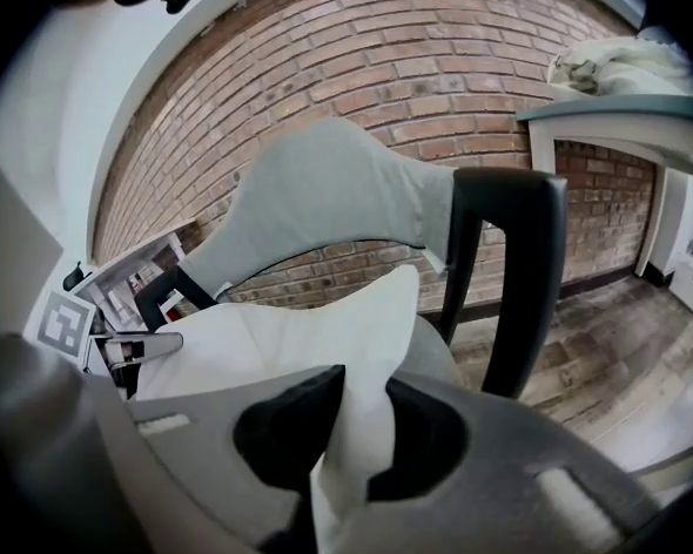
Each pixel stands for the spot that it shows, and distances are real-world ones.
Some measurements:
**Please determine how far apart the spot at pixel [417, 142] and the spot at pixel [502, 281] are. Tell me briefly.**
My estimate is 0.585 metres.

**In three-dimensional space, how far apart are the spot at pixel [348, 171] and the spot at pixel [425, 232]? Tell me briefly.**
They're about 0.176 metres apart.

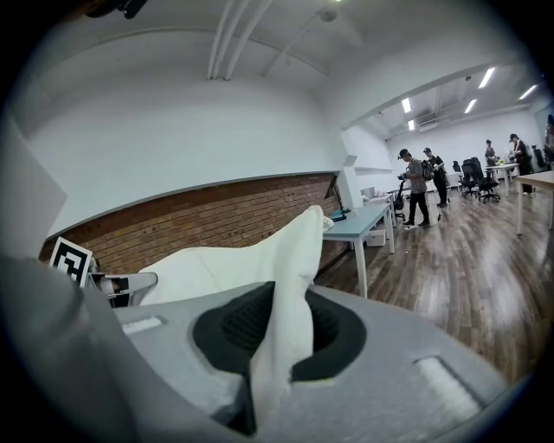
**Please determine how far apart the spot at pixel [385, 164] and the spot at pixel [325, 179] are. Tell me briefly.**
My estimate is 4.178 metres.

**In three-dimensional space, how far apart are the spot at pixel [398, 166] and the spot at pixel [202, 188]? Tell me briefly.**
They're about 6.731 metres apart.

